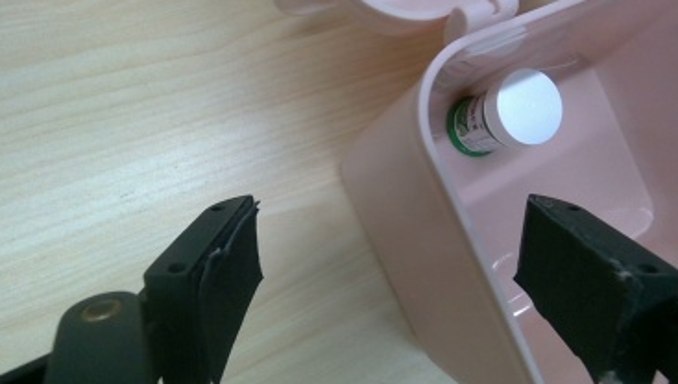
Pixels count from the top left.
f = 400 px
Depth-wise, which is further back, point (307, 58) or point (597, 333)? point (307, 58)
Depth-wise, which is further back, point (202, 23) or point (505, 324)? point (202, 23)
Depth-wise, which is further back, point (189, 148) or point (457, 58)? point (189, 148)
Point (80, 52) from point (202, 23), distance (centimetres)? 6.4
Is point (80, 52) more distant from the camera than 13 centimeters? Yes or no? yes
